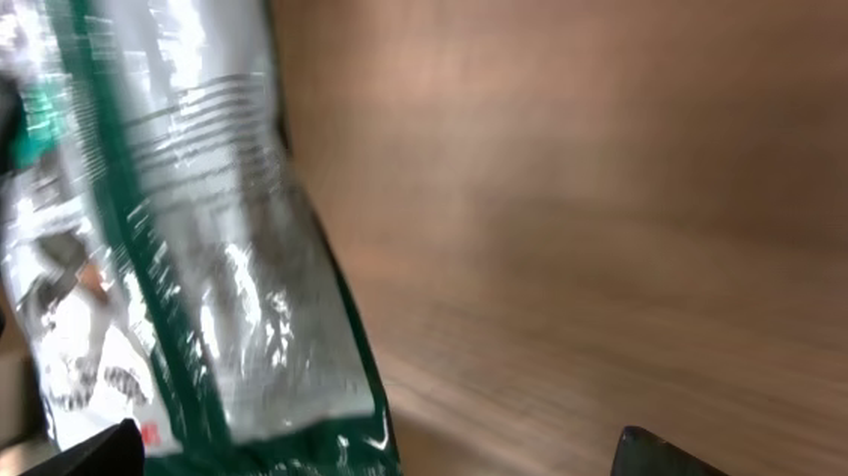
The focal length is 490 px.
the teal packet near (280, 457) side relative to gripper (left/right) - left
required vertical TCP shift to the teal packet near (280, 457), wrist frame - down: 4 cm
